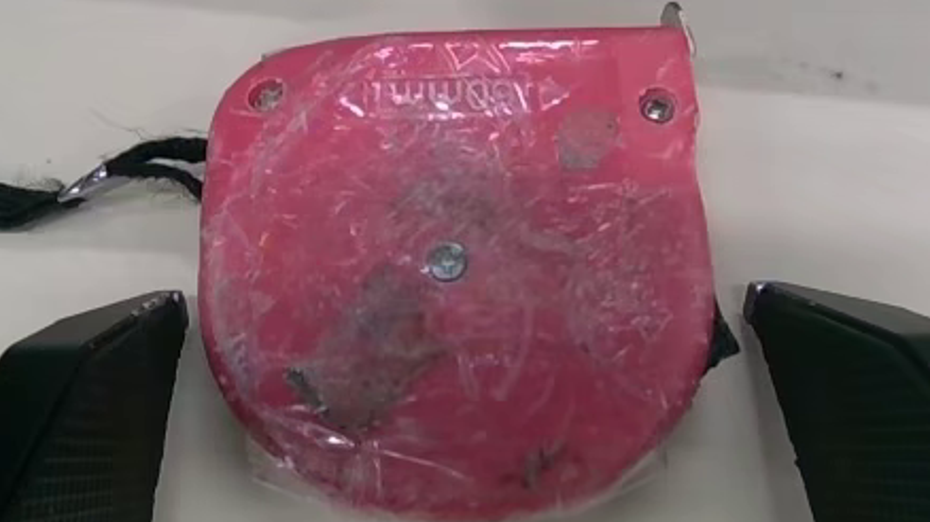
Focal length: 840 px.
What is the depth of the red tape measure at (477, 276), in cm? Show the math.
Actual size ≈ 5.4 cm
Edges: (197, 287), (711, 268)
Size in pixels = √((711 − 197)² + (287 − 268)²) = 514 px
Depth = focal length × actual size / size in pixels = 840 × 5.4 / 514 = 8.8 cm
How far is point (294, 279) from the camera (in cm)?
8.7
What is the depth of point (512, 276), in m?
0.085
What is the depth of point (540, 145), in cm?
8.9
